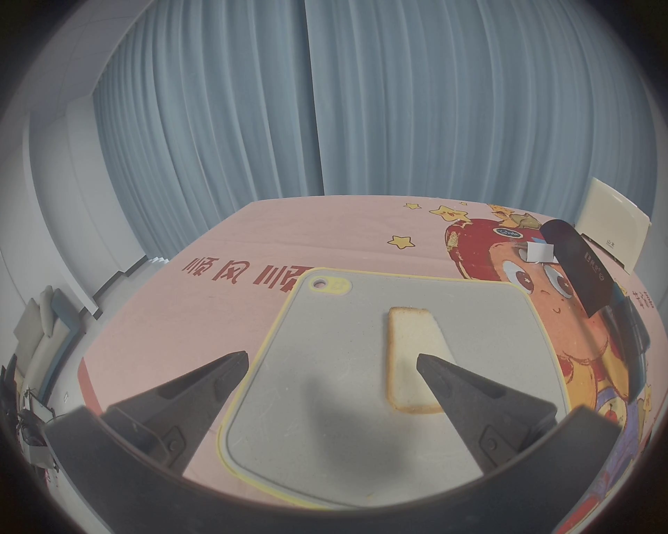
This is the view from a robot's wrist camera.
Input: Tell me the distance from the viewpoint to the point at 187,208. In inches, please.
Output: It's about 48.9 in away.
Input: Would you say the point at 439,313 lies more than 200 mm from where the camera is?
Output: Nope.
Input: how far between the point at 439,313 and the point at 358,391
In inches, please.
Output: About 3.8 in apart.
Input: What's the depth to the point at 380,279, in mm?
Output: Estimated at 187 mm.
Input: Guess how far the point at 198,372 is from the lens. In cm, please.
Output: It's roughly 6.0 cm from the lens.
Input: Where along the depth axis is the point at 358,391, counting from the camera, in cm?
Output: Around 10.4 cm.
